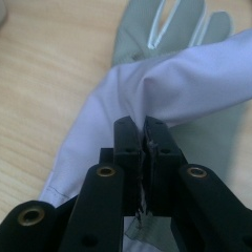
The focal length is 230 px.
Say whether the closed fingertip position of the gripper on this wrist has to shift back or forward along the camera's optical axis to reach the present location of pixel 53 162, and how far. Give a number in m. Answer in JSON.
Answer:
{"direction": "forward", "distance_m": 0.056}

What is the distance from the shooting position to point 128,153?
0.08 meters

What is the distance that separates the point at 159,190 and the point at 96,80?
5.65 inches

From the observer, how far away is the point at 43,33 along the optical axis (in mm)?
234

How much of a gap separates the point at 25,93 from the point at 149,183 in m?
0.16

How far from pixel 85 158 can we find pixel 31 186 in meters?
0.04

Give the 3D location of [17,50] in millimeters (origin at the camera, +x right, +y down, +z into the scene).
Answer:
(-110, -76, 225)

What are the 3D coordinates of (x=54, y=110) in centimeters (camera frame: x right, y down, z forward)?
(-6.1, -1.3, 18.9)

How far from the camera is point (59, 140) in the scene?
0.18m

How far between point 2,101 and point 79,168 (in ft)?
0.33

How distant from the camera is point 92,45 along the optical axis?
22.1cm

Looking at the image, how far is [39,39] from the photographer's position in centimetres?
23.0

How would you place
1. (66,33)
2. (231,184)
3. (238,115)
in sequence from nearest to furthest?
(231,184) < (238,115) < (66,33)

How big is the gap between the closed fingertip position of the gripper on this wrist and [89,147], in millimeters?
60

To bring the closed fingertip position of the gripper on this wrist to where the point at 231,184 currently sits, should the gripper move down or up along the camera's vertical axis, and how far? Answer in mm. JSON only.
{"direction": "down", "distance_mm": 32}

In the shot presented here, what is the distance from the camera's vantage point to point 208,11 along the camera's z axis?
23.0 cm

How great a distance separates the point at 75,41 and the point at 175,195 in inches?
7.75

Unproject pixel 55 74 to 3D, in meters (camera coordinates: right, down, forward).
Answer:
(-0.065, -0.048, 0.208)

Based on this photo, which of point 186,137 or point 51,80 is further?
point 51,80

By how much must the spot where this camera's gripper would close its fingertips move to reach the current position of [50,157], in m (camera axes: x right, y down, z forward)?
(-0.060, 0.017, 0.058)

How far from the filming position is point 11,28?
9.50 inches

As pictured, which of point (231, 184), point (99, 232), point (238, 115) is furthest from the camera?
point (238, 115)

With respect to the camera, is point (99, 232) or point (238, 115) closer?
point (99, 232)

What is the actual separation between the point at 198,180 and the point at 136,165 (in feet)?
0.07

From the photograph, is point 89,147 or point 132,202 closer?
point 132,202

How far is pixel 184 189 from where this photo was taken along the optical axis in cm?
6.7

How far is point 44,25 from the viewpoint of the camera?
0.24 m
